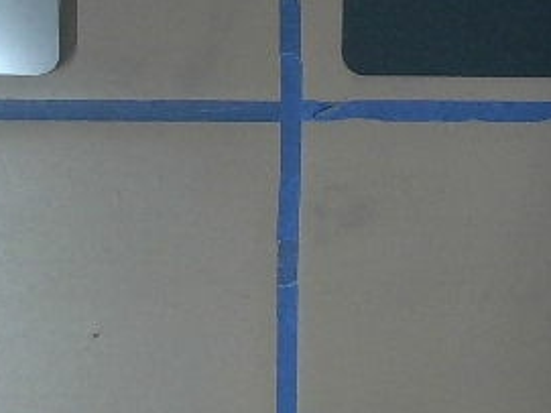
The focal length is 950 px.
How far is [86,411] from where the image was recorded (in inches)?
18.45

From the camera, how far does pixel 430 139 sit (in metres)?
0.450

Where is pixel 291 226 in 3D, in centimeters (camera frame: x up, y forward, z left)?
(-1.0, 45.6, -0.8)

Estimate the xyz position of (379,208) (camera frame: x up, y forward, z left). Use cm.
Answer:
(-0.1, 45.5, -5.0)

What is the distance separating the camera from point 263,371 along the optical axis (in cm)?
46.8

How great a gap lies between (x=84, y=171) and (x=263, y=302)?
106 millimetres

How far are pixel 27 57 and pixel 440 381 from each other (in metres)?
0.252

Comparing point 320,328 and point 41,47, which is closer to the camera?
point 41,47

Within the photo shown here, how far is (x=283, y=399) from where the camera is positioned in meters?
0.470

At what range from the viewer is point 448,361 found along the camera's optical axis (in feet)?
1.541

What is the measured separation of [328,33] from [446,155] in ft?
0.265

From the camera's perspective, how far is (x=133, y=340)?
1.519 feet

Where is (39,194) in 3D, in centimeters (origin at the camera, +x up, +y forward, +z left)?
(0.6, 45.0, 11.2)

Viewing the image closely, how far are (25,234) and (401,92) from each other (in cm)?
19.2

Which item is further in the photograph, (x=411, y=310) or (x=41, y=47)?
(x=411, y=310)

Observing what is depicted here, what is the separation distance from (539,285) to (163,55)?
21.3 cm

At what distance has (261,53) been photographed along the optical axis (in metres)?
0.441

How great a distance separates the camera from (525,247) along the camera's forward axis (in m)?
0.461

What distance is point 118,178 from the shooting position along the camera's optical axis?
0.449 metres

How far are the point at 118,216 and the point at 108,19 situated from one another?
93 mm
